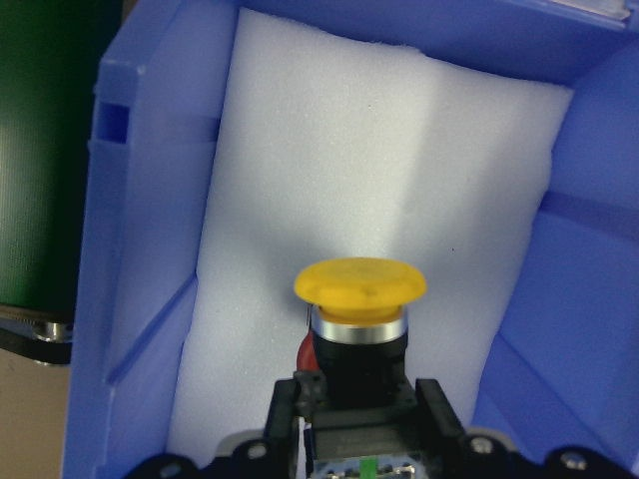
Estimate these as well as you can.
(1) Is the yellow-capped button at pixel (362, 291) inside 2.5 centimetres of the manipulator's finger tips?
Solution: nope
